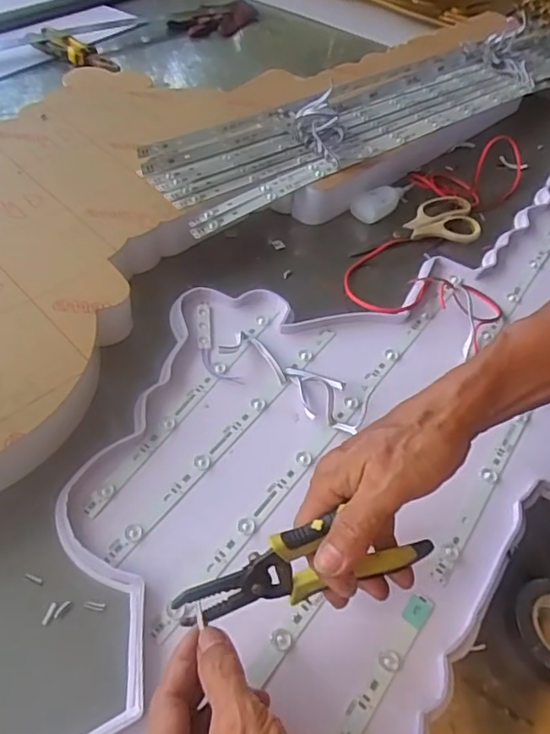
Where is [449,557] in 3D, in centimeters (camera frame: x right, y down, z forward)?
(13.1, 14.2, 44.8)

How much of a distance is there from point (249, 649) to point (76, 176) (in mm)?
515

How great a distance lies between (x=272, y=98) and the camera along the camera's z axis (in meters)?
0.835

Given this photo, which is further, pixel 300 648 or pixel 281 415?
pixel 281 415

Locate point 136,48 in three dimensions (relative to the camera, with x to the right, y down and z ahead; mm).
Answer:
(-271, -624, 1029)

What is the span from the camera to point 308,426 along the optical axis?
1.649ft

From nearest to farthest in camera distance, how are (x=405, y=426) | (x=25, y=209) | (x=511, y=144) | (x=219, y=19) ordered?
1. (x=405, y=426)
2. (x=25, y=209)
3. (x=511, y=144)
4. (x=219, y=19)

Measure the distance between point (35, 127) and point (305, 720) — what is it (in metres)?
0.685

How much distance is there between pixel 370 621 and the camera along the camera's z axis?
410 millimetres

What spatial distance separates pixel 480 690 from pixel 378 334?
31.5 centimetres

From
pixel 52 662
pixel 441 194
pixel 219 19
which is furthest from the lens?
pixel 219 19

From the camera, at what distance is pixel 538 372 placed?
352 mm

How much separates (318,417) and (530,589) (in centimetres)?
20.0

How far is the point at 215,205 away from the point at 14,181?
22.9 centimetres

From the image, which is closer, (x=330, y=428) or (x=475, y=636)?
(x=475, y=636)

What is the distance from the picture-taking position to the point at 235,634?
0.391 metres

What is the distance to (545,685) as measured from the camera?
1.350ft

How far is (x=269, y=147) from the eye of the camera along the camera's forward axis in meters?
0.703

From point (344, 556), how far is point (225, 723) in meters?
0.100

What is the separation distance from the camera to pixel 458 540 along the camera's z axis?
0.457 meters

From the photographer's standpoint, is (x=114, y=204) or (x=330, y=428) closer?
(x=330, y=428)

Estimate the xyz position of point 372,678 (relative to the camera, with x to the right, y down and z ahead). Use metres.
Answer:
(0.062, 0.201, 0.389)

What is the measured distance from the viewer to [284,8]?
1222 millimetres
